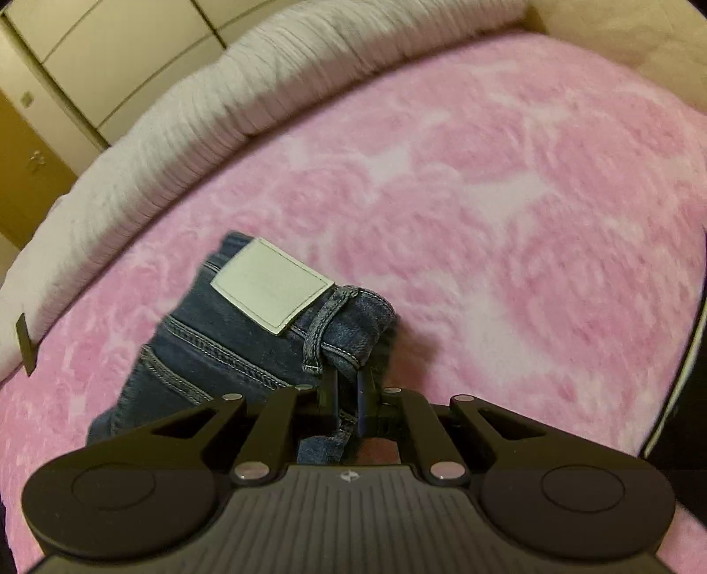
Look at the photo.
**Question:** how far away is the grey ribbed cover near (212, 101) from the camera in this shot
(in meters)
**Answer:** 0.407 meters

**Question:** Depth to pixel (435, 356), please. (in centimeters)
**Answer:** 19.5 centimeters

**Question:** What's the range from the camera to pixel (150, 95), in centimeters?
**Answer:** 124.9 centimeters

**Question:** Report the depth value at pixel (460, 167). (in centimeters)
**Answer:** 26.1 centimeters

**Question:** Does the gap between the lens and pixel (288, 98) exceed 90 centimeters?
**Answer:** no

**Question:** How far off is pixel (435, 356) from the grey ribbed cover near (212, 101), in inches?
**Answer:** 18.7 inches

